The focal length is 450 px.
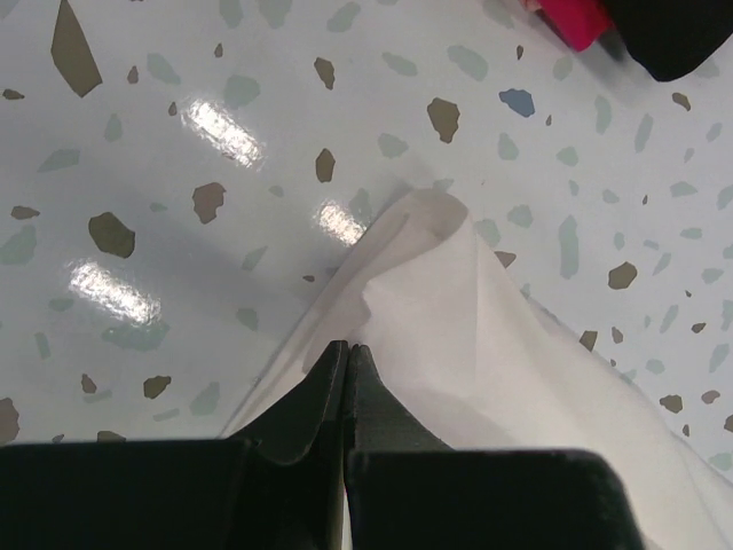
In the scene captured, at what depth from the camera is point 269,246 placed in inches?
7.50

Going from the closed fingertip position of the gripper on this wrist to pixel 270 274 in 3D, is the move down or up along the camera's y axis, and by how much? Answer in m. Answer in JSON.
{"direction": "up", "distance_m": 0.026}

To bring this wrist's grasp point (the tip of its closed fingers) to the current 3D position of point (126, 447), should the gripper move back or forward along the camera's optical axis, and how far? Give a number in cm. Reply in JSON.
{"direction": "back", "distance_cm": 11.5}

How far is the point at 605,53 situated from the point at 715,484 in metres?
0.27

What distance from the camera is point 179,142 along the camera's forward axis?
17.5 cm

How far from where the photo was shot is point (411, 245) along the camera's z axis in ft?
0.65

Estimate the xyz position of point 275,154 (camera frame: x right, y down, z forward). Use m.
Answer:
(-0.041, -0.052, 0.185)

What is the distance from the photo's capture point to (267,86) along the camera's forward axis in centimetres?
18.0

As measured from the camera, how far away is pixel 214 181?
0.18 meters

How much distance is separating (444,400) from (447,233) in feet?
0.25

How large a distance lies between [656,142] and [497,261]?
113 millimetres

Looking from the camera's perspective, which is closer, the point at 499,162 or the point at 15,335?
the point at 15,335

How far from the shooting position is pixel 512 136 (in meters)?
0.21

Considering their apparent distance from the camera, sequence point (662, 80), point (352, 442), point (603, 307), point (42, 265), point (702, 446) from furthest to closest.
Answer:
1. point (702, 446)
2. point (603, 307)
3. point (662, 80)
4. point (42, 265)
5. point (352, 442)

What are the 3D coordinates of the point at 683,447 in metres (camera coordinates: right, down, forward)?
(0.188, 0.103, 0.268)

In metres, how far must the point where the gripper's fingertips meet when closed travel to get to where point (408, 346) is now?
0.06

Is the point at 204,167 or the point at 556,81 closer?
the point at 204,167

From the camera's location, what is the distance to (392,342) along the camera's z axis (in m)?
0.20

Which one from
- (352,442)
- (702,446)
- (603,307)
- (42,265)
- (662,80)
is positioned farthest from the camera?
(702,446)

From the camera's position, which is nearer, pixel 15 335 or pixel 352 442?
pixel 352 442

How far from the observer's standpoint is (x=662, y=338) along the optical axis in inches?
10.01

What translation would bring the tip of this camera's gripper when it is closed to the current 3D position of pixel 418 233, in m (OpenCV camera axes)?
(0.028, -0.045, 0.050)

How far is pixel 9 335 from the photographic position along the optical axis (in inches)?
6.73

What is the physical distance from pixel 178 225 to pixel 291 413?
12.2cm

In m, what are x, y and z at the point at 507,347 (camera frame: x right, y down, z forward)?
(0.064, 0.033, 0.213)

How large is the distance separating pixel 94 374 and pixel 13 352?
0.03 metres

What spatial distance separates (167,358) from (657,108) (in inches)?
10.50
